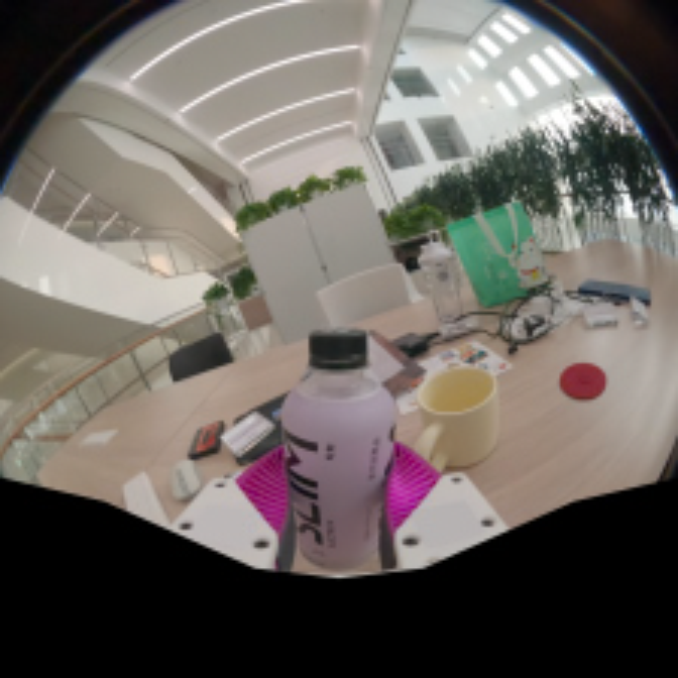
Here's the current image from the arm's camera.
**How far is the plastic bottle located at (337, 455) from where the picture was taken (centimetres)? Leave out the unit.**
9.5

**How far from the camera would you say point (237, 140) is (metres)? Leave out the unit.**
4.684

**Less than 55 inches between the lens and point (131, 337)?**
no

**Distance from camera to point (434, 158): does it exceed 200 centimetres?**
yes

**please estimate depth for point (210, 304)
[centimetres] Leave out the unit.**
311.1

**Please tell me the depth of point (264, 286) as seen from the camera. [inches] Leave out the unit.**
118.5

